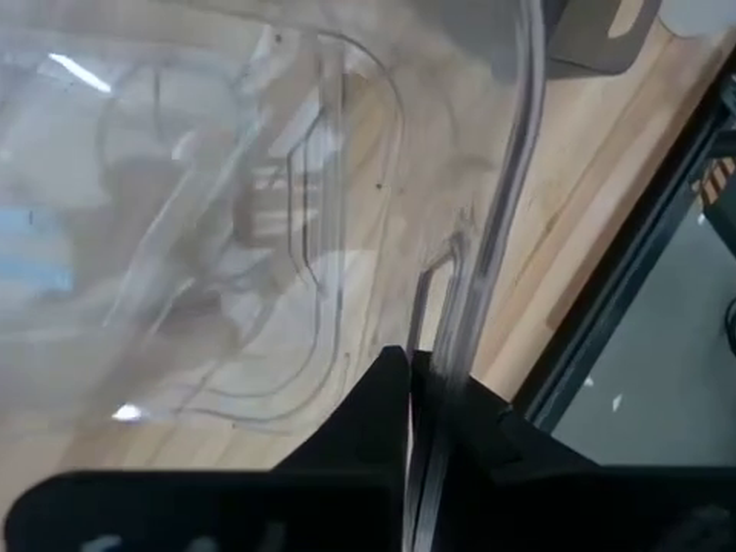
**The surface at [678, 321] and the surface at [51, 158]: distance (centimeters)? Format: JSON**
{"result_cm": 201.2}

**The surface at [465, 440] and the surface at [68, 118]: distance (centimeters)? Format: JSON**
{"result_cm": 27.1}

**The surface at [117, 255] and the surface at [85, 287]: distance (centimeters)? Format: JSON**
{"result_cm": 2.5}

**Is the surface at [51, 158] in front of the surface at [465, 440], as seen from the camera? Format: JSON**
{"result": false}

**How far back from the lens is the surface at [678, 321] (centimeters)? Format: JSON**
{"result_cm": 178.4}

**So how far away from us is the surface at [123, 85] in this picture (centimeters)? Format: JSON**
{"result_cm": 26.0}

**So how far away from us is the surface at [85, 287] in this picture (centimeters)? Format: JSON**
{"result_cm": 27.1}

**the depth at the surface at [117, 255] (centimeters)? Format: JSON**
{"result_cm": 27.4}

